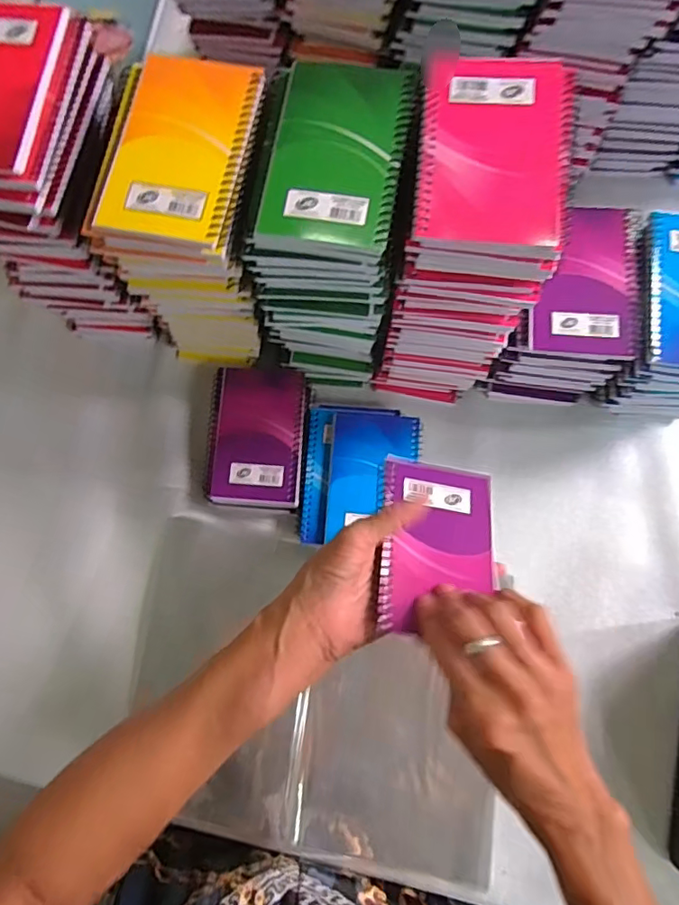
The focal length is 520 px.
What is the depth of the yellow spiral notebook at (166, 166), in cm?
33.9
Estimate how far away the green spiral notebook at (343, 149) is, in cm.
33.6
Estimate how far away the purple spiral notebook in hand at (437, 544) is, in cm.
36.5
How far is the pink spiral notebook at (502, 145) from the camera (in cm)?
31.6
